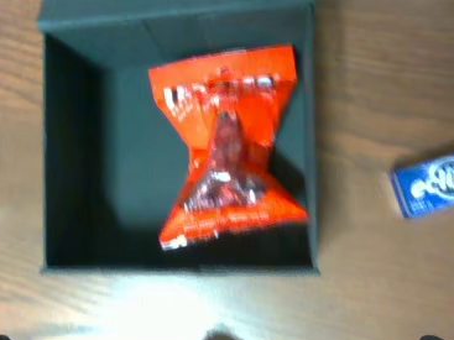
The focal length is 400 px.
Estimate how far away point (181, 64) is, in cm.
31.0
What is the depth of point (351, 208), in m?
0.332
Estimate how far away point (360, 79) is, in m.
0.332
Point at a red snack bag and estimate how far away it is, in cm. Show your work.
Pixel: (223, 92)
Endpoints: (221, 55), (233, 231)
Apparent span = √((233 − 221)² + (231 − 55)²) = 176 px
True span ≈ 13.6 cm
Depth = focal length × true span ÷ apparent span = 400 × 13.6 ÷ 176 = 30.9 cm
